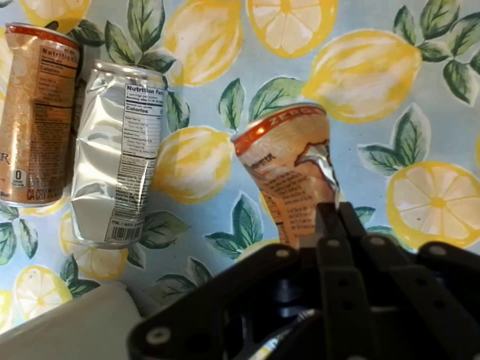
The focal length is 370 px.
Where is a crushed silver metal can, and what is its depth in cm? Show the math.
Location: (111, 154)
Edge pixels: (102, 248), (131, 66)
Apparent span = sqrt((131 - 102)^2 + (248 - 66)^2) = 184 px
True span ≈ 15.3 cm
Depth = focal length * true span / apparent span = 370 * 15.3 / 184 = 30.8 cm
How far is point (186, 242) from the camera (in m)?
0.353
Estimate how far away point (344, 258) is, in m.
0.117
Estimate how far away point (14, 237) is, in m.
0.398
